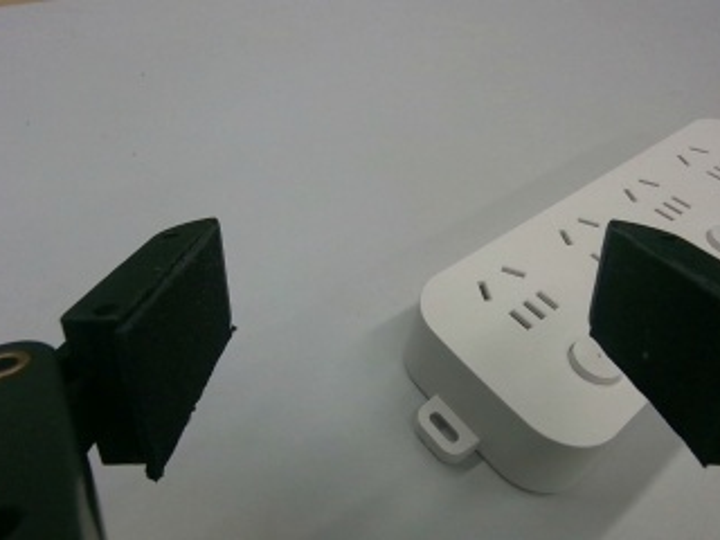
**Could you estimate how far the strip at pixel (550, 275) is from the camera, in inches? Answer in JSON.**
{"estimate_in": 6.3}

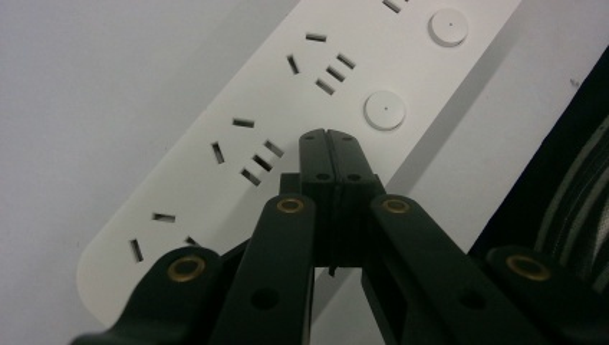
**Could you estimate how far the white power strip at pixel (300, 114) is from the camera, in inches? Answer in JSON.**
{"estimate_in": 4.5}

